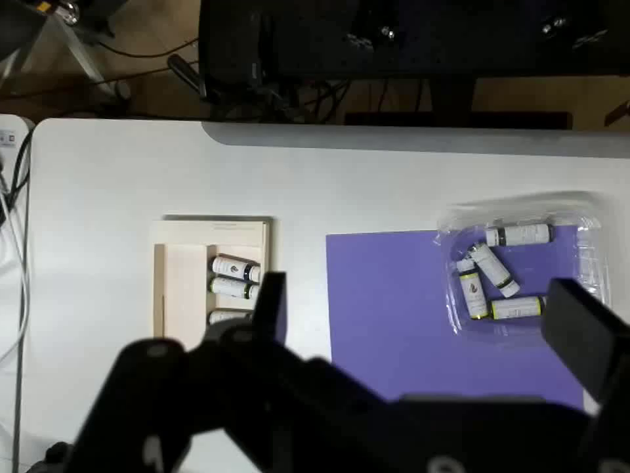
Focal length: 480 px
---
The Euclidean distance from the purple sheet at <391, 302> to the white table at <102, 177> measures 49.9 centimetres.
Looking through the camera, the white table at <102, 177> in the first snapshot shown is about 78.5 centimetres away.
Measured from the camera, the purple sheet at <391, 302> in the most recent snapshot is 66.2 centimetres away.
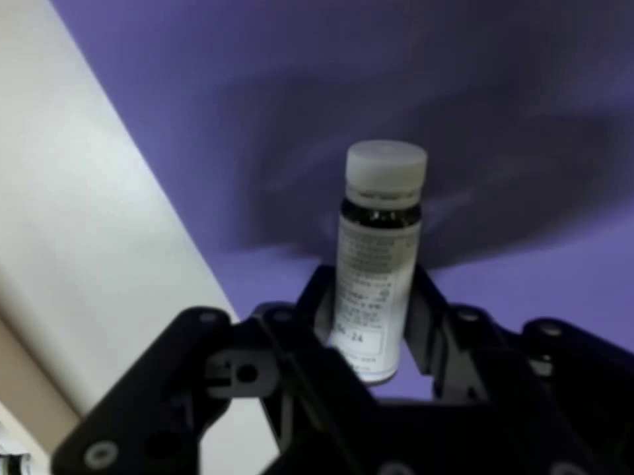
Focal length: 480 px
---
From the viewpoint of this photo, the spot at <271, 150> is 14.7 centimetres away.
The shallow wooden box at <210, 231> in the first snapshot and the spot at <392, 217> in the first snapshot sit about 26.4 centimetres from each other.
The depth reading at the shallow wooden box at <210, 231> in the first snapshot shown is 71.2 centimetres.
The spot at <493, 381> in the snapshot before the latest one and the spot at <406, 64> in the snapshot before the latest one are 43.6 centimetres apart.
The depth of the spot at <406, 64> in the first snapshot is 64.1 centimetres.
